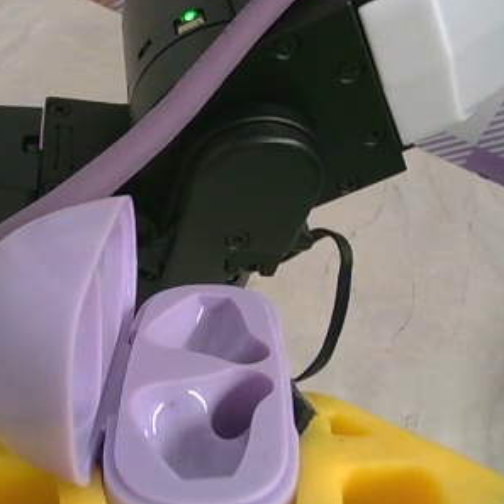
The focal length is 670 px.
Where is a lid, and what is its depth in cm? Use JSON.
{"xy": [44, 311], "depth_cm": 6.5}
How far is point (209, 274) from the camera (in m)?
0.185
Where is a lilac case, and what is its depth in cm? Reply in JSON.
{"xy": [184, 382], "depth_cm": 7.6}
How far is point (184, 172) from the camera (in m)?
0.162
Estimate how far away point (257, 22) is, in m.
0.140
